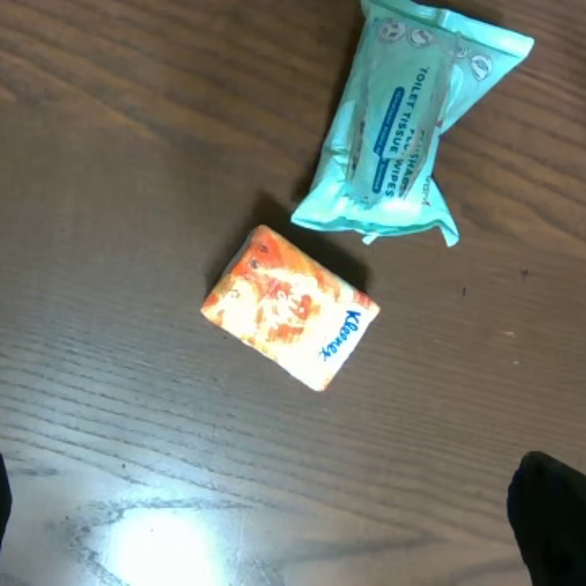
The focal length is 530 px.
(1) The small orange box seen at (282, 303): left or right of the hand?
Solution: Looks like right.
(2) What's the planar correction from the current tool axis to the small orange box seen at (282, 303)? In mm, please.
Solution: You'd move 13 mm to the right and 44 mm down.
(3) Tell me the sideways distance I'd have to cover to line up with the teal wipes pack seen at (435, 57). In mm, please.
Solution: Should be 82 mm to the right.
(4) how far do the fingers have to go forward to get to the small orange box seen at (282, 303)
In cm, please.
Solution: 15.7 cm from the fingertips.
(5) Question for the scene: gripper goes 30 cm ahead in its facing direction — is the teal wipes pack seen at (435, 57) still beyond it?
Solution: no
